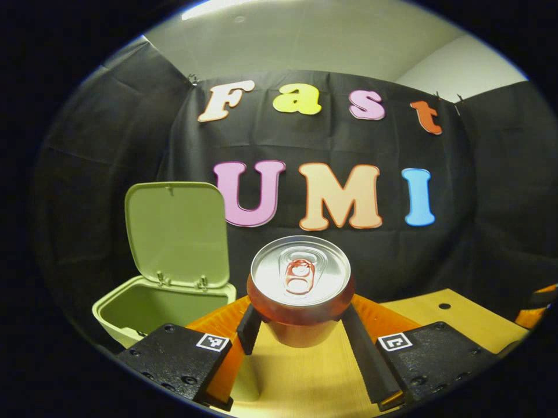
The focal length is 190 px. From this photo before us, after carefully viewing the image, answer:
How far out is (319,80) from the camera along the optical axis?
27.81 inches

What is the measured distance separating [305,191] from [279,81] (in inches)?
26.68

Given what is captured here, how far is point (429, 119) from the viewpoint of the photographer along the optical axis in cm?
57.7

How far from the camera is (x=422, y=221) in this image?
0.595 metres

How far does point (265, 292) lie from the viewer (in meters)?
0.092

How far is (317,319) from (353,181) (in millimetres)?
683

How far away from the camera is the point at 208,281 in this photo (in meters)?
0.284

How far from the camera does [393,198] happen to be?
0.647 m

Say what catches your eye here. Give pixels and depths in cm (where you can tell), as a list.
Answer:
- pop can (299, 287): 9.1 cm
- bin (136, 314)

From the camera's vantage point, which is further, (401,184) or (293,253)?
(401,184)

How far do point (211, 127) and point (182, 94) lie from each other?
37.5cm

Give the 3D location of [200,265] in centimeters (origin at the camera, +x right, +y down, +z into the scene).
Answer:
(-13.5, 10.6, 27.8)

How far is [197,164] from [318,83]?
739mm

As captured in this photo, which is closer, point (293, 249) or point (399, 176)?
point (293, 249)

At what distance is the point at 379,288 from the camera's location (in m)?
0.653

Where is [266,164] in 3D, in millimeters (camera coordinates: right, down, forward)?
(-53, -201, 717)

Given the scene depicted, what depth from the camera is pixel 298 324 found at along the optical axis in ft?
0.278

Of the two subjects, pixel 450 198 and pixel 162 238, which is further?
pixel 450 198
